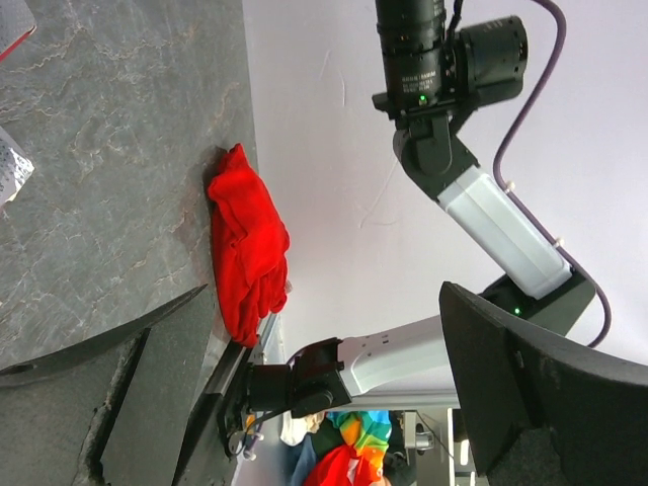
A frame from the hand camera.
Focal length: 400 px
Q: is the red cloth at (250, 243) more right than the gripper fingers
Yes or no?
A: no
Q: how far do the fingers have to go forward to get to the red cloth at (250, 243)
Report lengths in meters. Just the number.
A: 0.225
